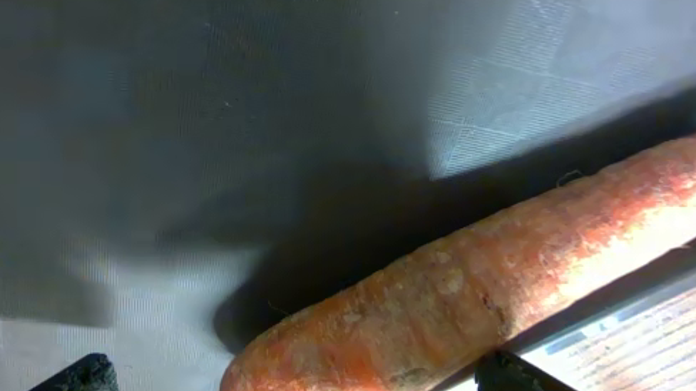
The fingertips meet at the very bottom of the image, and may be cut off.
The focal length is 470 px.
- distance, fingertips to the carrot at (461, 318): 36 millimetres
